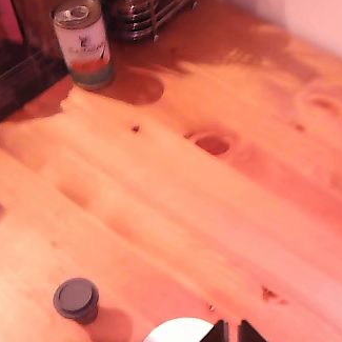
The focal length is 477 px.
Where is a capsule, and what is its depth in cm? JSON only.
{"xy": [77, 297], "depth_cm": 39.9}
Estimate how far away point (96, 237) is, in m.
0.474
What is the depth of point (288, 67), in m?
0.606
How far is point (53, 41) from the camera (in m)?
0.592
